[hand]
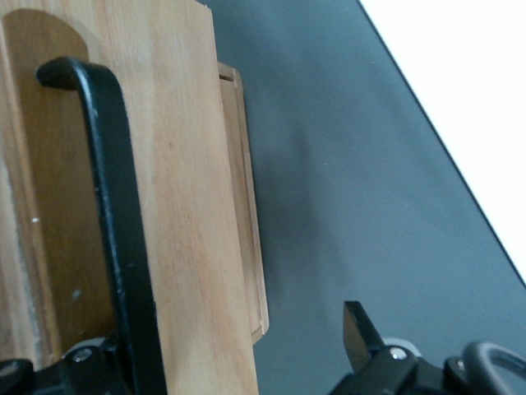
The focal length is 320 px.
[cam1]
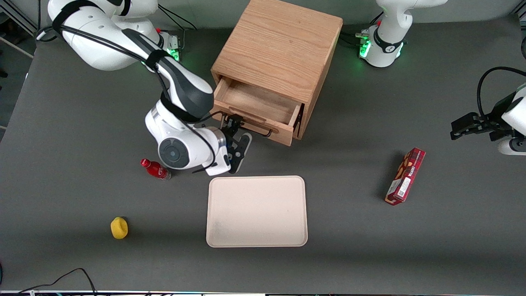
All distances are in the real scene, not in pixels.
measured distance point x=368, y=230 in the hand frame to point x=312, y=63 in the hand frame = 0.192 m
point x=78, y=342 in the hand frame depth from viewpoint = 0.125 m
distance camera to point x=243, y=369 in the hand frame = 0.198 m
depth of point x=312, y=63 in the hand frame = 0.344 m
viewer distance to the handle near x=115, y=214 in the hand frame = 0.102 m
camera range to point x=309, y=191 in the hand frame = 0.371 m
